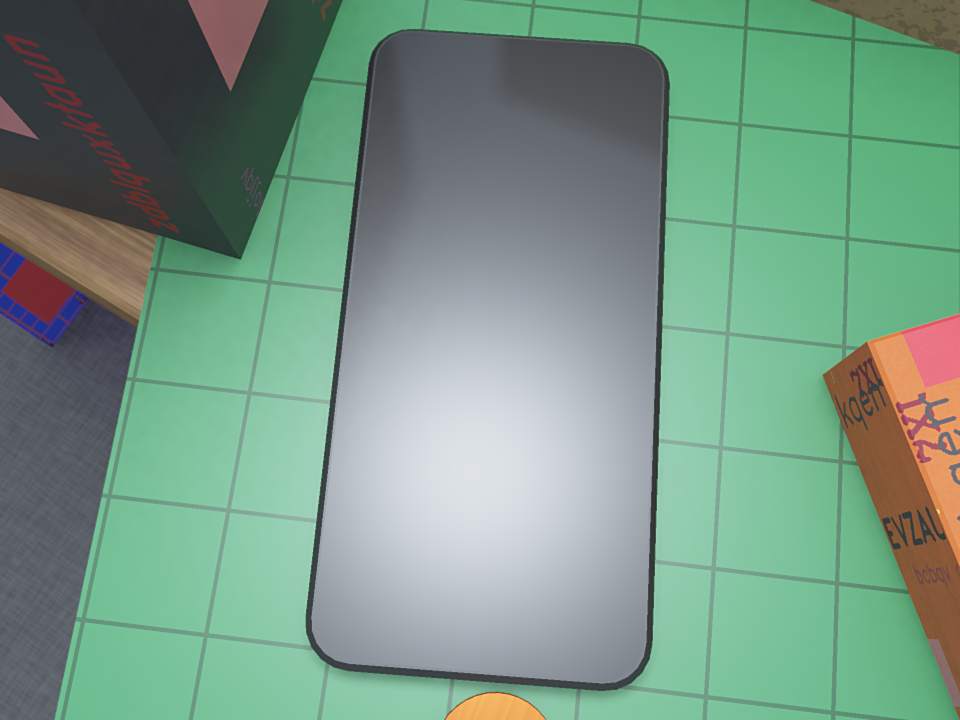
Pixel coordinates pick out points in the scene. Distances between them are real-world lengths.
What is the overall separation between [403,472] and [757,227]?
98mm

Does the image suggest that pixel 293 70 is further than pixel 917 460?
Yes

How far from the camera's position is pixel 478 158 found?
231 millimetres

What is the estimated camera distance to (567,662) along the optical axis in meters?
0.203

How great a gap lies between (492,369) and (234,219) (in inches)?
2.53

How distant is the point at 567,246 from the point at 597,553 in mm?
66

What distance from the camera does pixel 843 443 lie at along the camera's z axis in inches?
8.77

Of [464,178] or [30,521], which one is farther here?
[30,521]

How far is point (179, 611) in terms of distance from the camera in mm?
214

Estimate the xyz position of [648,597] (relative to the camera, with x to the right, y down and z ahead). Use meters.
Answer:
(0.034, 0.048, 0.207)

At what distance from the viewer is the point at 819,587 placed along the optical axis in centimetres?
21.5

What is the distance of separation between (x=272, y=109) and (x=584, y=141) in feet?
0.228

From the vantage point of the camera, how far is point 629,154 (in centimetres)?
23.1

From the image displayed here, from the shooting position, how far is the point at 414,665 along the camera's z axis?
20.3 cm

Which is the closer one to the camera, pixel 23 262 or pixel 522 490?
pixel 522 490

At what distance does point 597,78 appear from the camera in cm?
23.6

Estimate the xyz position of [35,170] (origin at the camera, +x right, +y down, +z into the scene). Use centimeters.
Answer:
(-9.3, -4.0, 21.6)
